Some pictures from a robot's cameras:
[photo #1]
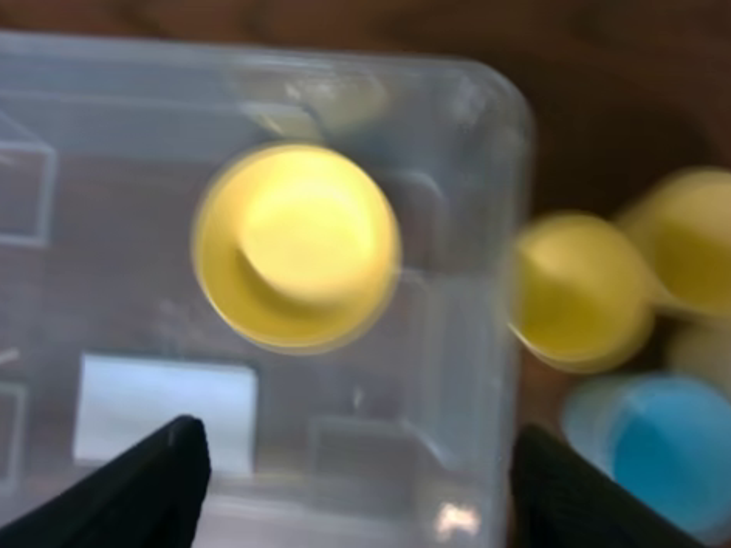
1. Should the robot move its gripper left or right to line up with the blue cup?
right
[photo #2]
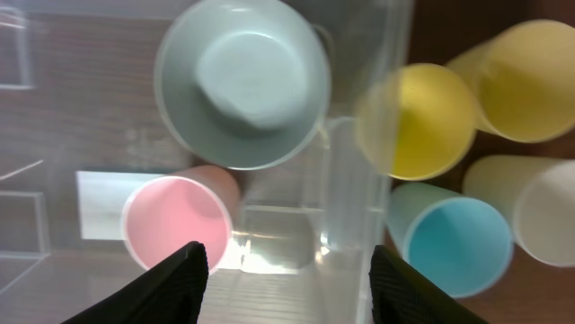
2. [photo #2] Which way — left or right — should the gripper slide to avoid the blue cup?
left
